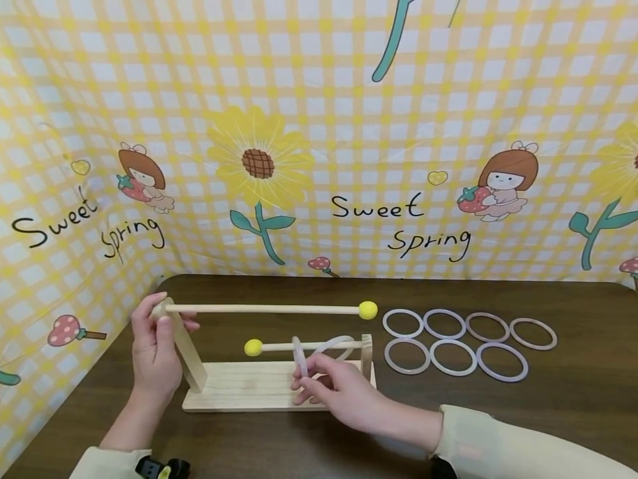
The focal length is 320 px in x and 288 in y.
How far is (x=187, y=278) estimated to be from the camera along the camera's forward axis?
78.8 cm

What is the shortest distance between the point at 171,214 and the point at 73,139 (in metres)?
0.200

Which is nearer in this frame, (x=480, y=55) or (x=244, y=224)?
(x=480, y=55)

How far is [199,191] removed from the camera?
1.950ft

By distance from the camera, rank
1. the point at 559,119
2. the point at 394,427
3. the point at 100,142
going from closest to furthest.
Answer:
1. the point at 394,427
2. the point at 559,119
3. the point at 100,142

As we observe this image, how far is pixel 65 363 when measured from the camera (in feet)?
1.709

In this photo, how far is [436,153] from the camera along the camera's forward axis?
0.489m

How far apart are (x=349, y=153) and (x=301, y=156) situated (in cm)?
7.6

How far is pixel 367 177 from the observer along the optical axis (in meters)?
0.524

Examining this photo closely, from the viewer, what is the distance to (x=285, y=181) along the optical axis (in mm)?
551

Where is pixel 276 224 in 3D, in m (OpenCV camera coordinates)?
(-0.081, -0.031, 0.630)

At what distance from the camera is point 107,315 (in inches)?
23.25

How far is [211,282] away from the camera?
756 mm

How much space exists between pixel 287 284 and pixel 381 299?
0.210 meters

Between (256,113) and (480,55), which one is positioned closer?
(480,55)

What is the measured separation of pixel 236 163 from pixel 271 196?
83 mm

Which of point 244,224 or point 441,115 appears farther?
point 244,224

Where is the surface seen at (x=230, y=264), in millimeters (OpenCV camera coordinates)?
(-193, 62, 718)

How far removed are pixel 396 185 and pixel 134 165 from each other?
1.491 ft

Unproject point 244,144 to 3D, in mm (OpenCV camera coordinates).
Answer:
(-119, -169, 523)

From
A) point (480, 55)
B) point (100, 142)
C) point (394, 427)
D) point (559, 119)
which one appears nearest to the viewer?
point (394, 427)

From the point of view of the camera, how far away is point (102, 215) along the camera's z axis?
2.038 ft

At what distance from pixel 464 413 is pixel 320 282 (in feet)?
1.416
